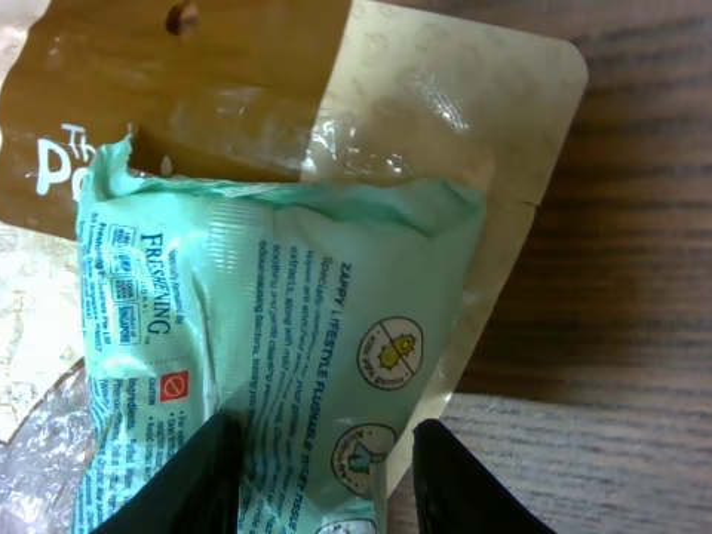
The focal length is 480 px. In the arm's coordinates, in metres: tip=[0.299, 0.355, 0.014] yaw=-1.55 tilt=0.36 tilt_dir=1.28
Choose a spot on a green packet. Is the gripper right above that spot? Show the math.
Green packet: pixel (273, 289)
Spot straight below the gripper: (338, 441)
Offset right in the picture ≈ -0.007 m
Offset up in the picture ≈ 0.034 m
Picture right, in the arm's axes = (cos(yaw), sin(yaw)) = (cos(-1.55), sin(-1.55)) = (0.021, -1.000)
Picture up, in the arm's axes = (-sin(yaw), cos(yaw)) = (1.000, 0.021)
Move = offset right × picture right + offset up × picture up = -0.007 × (0.021, -1.000) + 0.034 × (1.000, 0.021) = (0.034, 0.008) m
Goal = tip + move = (0.299, 0.355) + (0.034, 0.008) = (0.333, 0.363) m
Distance to move = √(0.034² + 0.008²) = 0.035 m
Lined up (within 0.02 m)? 0.035 ≥ 0.02, so no
